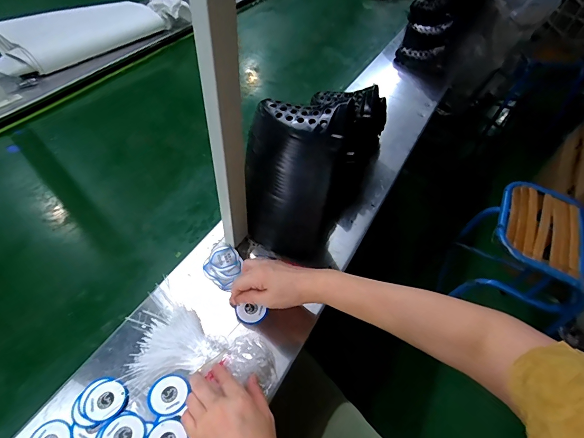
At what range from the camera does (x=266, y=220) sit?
54.2 centimetres

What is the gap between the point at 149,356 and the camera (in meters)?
0.45

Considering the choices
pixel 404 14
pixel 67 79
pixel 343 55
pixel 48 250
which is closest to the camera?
pixel 48 250

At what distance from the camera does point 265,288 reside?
437mm

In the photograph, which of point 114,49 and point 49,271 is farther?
point 114,49

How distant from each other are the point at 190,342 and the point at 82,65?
77.9 cm

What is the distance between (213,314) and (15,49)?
0.77m

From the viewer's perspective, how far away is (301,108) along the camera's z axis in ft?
1.54

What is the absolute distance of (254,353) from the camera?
0.44 m

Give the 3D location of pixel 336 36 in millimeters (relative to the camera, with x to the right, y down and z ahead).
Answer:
(155, -642, 1170)

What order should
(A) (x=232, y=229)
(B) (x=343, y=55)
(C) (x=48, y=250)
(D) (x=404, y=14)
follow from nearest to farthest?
(A) (x=232, y=229)
(C) (x=48, y=250)
(B) (x=343, y=55)
(D) (x=404, y=14)

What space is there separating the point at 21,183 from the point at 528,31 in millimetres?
2280

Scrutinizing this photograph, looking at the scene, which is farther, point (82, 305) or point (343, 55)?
point (343, 55)

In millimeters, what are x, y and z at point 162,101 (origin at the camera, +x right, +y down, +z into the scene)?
(-311, -284, 803)

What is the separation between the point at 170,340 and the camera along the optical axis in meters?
0.46

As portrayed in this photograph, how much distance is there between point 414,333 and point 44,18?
0.99m

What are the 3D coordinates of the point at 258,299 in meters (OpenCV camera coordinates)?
(-0.045, 0.109, 0.452)

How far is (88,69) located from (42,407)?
78.3 cm

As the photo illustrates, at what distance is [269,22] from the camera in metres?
1.23

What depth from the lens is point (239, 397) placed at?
0.37 m

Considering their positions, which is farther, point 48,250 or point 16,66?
point 16,66

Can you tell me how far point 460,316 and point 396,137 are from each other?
0.53m

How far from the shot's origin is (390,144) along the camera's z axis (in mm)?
780
